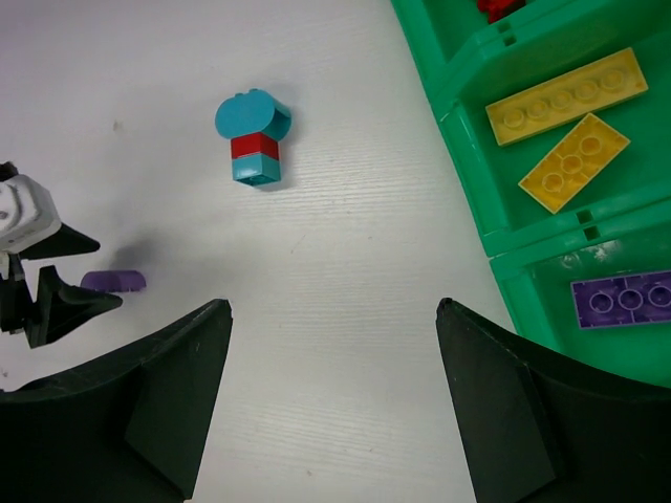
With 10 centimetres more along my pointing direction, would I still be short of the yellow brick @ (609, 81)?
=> yes
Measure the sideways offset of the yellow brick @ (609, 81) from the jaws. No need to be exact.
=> 18 centimetres right
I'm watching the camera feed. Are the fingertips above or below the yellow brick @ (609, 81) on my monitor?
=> below
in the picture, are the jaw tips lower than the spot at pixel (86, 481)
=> no
